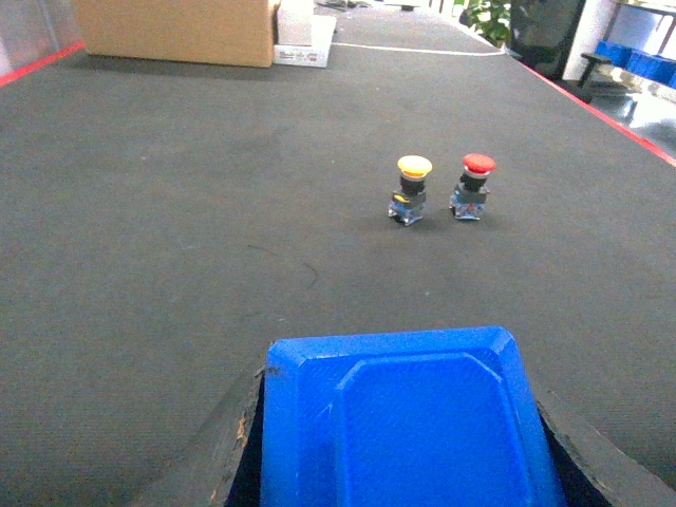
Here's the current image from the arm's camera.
depth of point (570,98): 108.3 centimeters.
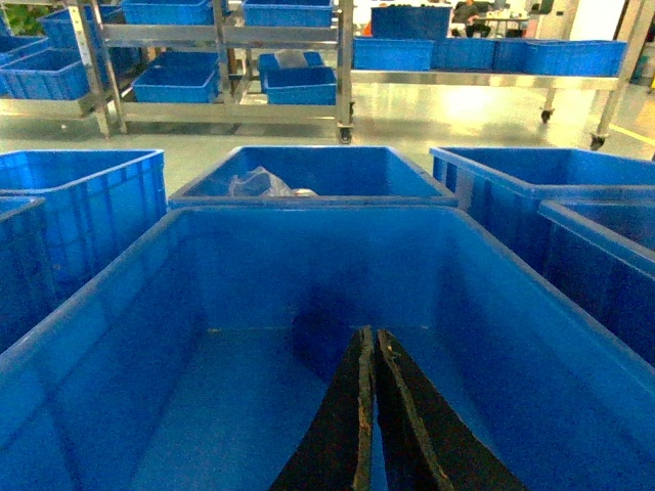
depth of point (250,395): 41.3 centimeters.
